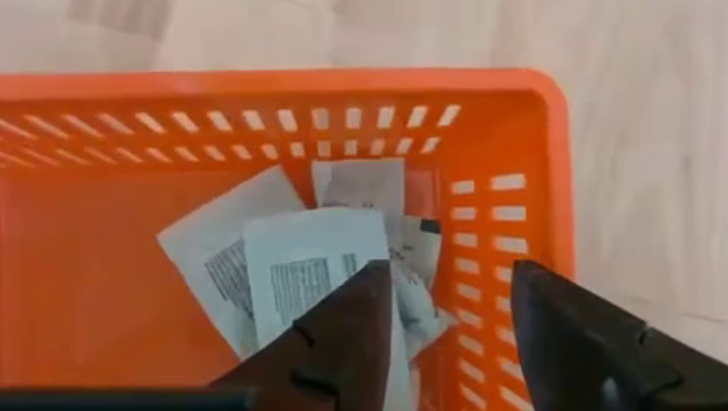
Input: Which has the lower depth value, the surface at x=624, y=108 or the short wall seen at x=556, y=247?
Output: The short wall seen at x=556, y=247
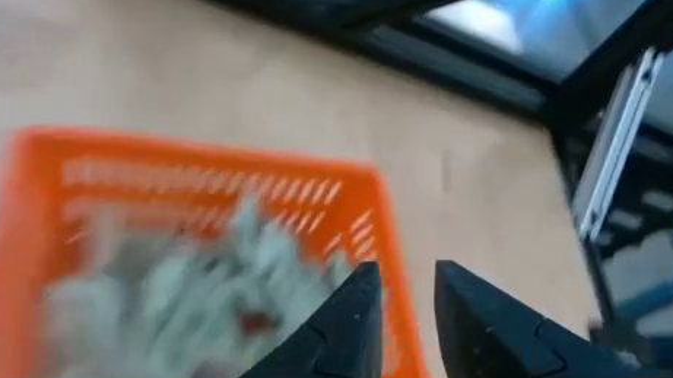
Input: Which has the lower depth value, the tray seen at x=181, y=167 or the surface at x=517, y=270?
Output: The tray seen at x=181, y=167
